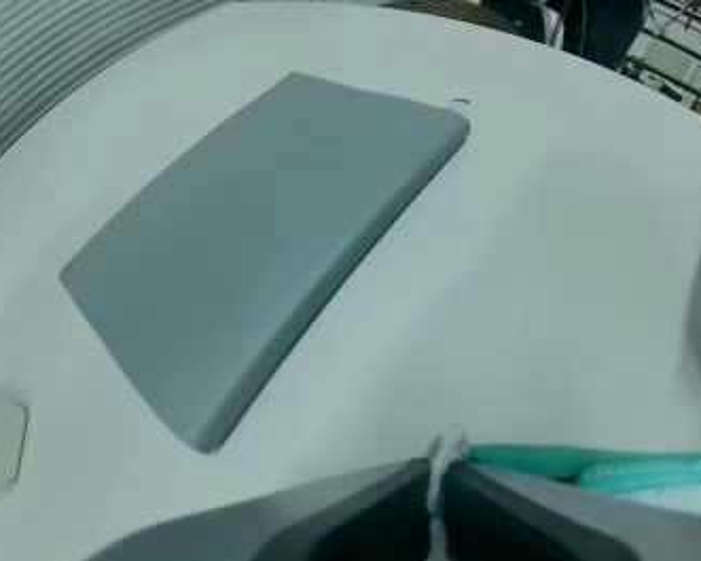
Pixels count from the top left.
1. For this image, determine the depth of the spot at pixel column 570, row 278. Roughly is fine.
That's 0.12 m.
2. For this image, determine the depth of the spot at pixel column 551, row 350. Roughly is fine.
That's 0.11 m.
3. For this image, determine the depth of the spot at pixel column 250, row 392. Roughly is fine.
That's 0.12 m.
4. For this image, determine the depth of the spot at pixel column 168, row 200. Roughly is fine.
That's 0.17 m.
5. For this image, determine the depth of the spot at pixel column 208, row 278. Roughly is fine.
That's 0.14 m.
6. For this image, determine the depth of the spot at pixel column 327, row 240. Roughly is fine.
That's 0.14 m.
